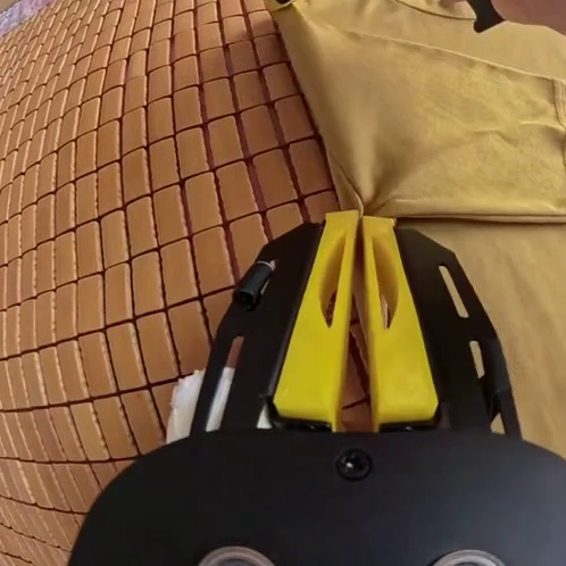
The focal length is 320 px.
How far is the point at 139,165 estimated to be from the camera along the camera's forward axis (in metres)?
0.231

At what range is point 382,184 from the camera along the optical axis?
194mm

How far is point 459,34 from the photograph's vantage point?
0.203 m

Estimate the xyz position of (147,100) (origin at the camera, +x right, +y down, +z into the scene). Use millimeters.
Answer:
(-128, -149, 243)

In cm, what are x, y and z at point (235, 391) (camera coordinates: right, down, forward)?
(-1.1, 2.5, 7.3)

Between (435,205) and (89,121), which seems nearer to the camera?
(435,205)

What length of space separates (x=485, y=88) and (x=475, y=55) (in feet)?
0.142

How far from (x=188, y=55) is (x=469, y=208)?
0.906 feet

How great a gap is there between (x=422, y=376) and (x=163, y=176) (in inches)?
8.71

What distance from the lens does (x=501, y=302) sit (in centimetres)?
16.9

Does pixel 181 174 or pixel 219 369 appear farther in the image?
pixel 181 174

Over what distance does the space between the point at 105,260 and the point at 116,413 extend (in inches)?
4.11

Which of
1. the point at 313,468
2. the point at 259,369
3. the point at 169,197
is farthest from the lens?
the point at 169,197

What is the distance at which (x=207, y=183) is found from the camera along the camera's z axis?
0.217 metres

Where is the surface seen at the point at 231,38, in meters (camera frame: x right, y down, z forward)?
(-0.061, -0.217, 0.240)

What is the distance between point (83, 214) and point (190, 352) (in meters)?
0.142

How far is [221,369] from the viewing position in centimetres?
7.8

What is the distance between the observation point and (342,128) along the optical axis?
201mm

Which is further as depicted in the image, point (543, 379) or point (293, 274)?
point (543, 379)

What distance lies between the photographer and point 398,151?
0.647 feet

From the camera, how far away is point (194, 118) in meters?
0.229

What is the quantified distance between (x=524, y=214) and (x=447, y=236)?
62 mm

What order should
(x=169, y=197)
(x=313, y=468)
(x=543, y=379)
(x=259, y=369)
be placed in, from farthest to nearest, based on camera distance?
(x=169, y=197)
(x=543, y=379)
(x=259, y=369)
(x=313, y=468)
